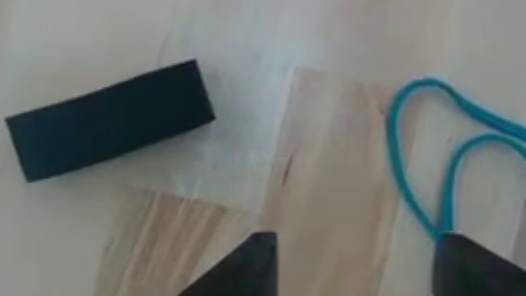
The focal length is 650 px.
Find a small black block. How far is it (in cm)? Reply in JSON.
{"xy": [82, 132], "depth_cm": 17.5}
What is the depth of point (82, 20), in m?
0.19
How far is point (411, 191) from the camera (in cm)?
21.0
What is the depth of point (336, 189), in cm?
20.6
